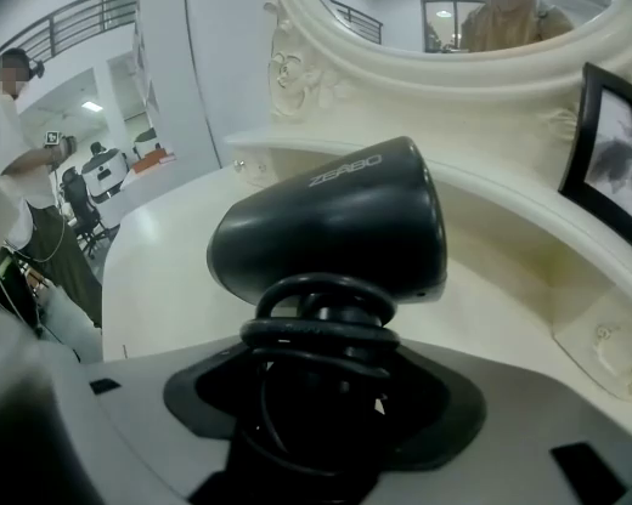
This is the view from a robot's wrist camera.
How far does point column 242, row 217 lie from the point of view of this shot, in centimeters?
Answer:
8.9 cm
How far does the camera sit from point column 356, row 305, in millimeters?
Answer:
73 mm
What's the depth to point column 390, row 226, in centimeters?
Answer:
6.1 cm
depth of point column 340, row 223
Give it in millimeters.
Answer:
67 mm
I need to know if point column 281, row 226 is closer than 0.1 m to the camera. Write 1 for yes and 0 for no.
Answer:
1
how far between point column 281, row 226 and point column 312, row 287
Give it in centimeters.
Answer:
2.9 cm
